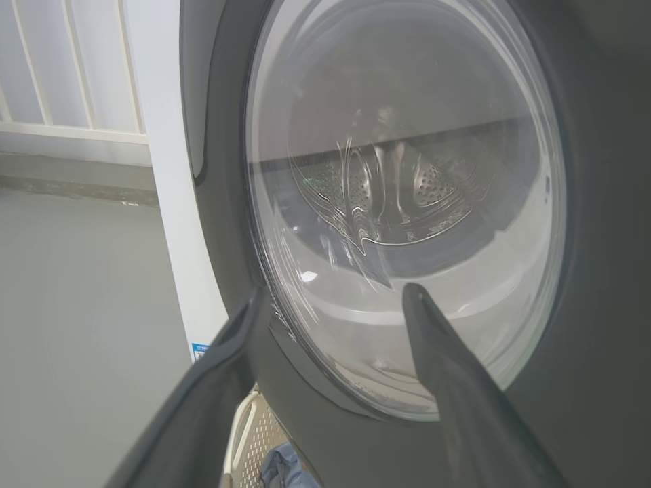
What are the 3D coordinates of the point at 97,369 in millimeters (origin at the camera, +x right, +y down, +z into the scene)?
(-435, 240, 658)

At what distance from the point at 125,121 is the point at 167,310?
84.7cm

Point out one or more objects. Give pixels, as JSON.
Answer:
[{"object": "perforated steel drum", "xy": [400, 190]}]

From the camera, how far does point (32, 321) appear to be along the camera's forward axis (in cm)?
75.4

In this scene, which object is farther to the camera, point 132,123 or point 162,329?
point 132,123

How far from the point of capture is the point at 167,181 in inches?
16.43

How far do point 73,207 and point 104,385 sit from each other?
2.936 feet

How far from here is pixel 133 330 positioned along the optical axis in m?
0.750

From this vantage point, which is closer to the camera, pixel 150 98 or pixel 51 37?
pixel 150 98

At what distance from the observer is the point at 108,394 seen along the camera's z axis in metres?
0.613

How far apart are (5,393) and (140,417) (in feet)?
0.850

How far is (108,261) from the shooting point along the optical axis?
97.7 cm

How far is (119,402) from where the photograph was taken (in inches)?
23.62

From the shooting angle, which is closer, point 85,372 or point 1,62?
point 85,372

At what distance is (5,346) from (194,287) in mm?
524

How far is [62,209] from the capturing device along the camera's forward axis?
4.047 ft

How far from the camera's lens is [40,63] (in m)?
1.170

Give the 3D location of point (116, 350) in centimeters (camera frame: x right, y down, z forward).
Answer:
(-42.2, 21.6, 70.1)
